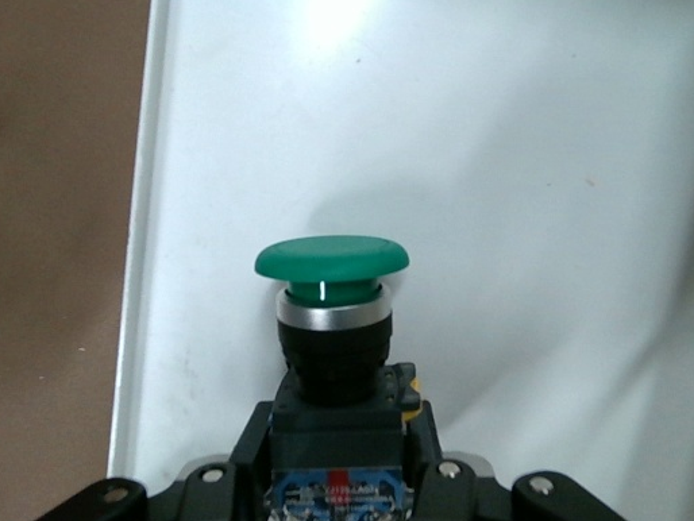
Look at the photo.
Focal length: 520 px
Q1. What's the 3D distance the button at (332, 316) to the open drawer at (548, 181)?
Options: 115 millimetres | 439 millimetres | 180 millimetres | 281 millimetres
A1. 115 millimetres

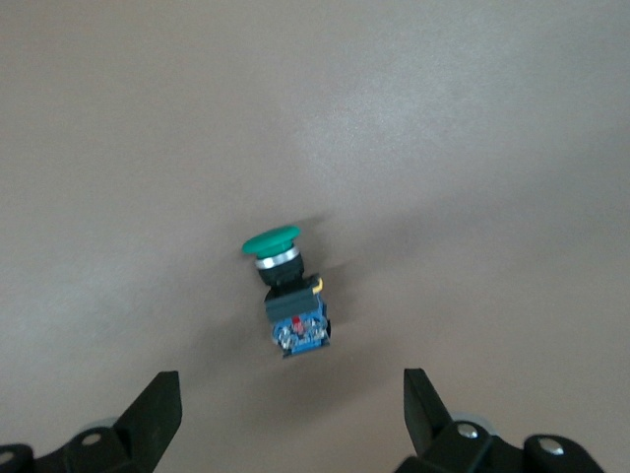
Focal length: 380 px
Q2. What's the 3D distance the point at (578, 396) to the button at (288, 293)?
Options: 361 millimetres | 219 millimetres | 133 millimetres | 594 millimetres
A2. 219 millimetres

